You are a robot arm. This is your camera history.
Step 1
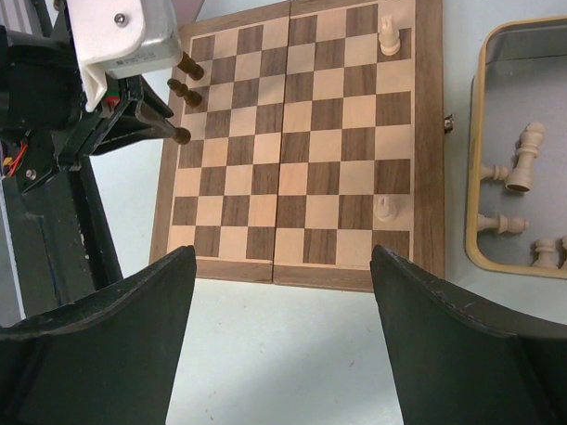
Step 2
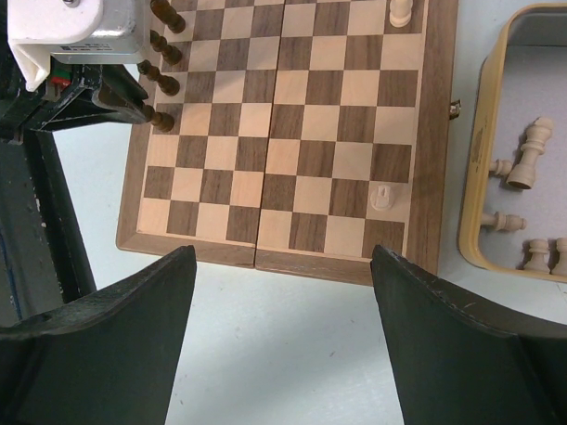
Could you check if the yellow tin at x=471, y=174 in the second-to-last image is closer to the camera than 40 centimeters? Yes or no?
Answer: Yes
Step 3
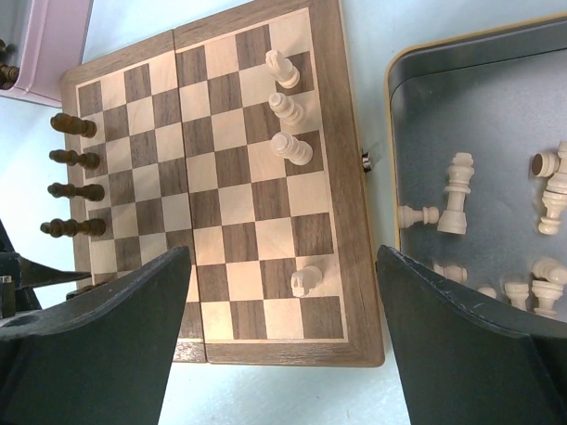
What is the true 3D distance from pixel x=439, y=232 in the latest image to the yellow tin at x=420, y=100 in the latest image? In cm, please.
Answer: approx 9.6 centimeters
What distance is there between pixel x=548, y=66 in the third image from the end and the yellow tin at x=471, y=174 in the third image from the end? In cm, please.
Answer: 11.9 centimeters
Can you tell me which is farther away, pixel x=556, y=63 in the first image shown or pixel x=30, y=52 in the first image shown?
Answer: Pixel x=556, y=63 in the first image shown, I'd say.
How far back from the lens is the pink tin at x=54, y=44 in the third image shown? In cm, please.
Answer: Depth: 35.4 centimeters.
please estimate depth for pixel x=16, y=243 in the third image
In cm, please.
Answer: The camera is 41.9 centimeters from pixel x=16, y=243 in the third image.
